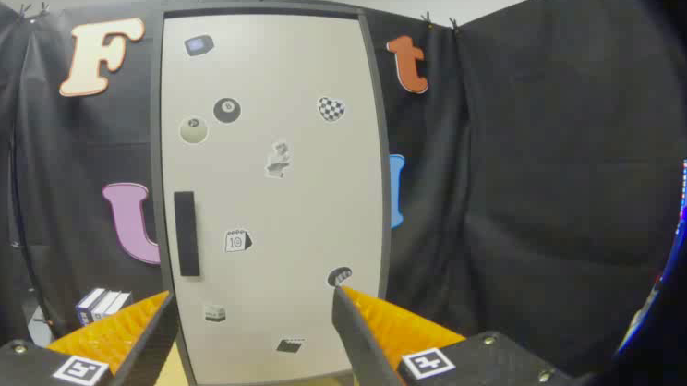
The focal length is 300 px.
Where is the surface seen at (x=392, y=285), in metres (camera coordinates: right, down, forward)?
(0.221, 0.429, 1.187)

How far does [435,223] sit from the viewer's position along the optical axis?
118.6 cm

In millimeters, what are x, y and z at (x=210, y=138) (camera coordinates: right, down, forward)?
(-194, -92, 407)

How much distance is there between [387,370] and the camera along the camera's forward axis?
0.089 metres

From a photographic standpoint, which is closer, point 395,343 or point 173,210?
point 395,343

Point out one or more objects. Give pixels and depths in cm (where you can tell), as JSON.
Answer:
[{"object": "dark vertical handle", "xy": [186, 234], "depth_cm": 39.7}, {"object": "pale door", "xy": [295, 184], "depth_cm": 45.7}, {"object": "small box", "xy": [100, 305]}]

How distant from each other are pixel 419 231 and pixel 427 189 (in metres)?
0.186

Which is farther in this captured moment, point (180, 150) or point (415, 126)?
point (415, 126)

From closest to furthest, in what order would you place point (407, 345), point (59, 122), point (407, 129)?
1. point (407, 345)
2. point (59, 122)
3. point (407, 129)

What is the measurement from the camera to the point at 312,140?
46.2 centimetres

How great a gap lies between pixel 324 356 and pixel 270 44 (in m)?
0.651

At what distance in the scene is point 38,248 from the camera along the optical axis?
636 millimetres

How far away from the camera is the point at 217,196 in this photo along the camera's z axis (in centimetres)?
41.7

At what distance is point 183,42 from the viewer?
0.379m

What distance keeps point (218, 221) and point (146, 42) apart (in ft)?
2.818

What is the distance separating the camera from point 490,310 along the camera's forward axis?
94.1cm

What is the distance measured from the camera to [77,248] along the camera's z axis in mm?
711

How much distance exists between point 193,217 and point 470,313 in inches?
43.24
